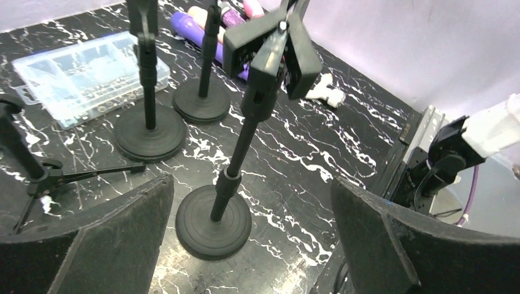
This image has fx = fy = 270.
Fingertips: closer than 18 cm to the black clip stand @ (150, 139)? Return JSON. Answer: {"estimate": false}
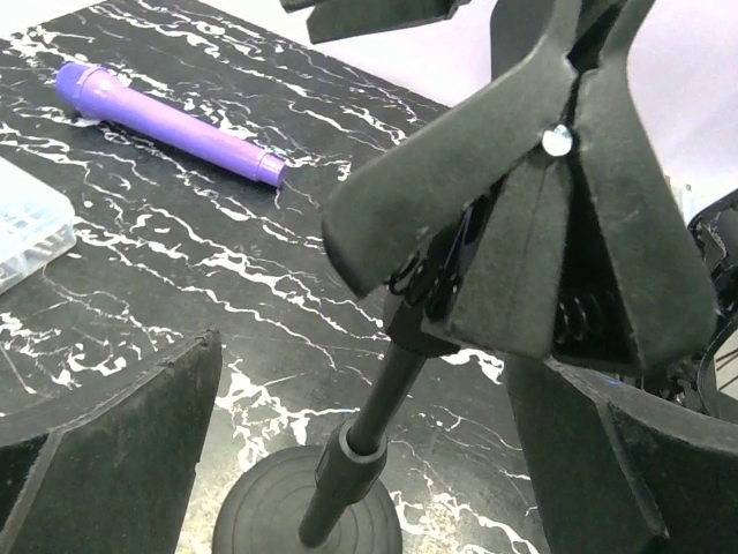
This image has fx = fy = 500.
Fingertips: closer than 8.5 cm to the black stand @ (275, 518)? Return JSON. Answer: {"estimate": false}
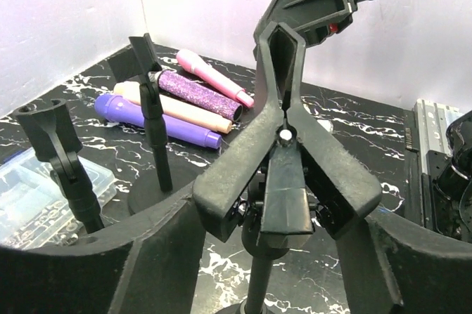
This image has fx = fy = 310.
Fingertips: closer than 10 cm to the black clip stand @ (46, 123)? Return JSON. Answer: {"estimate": false}
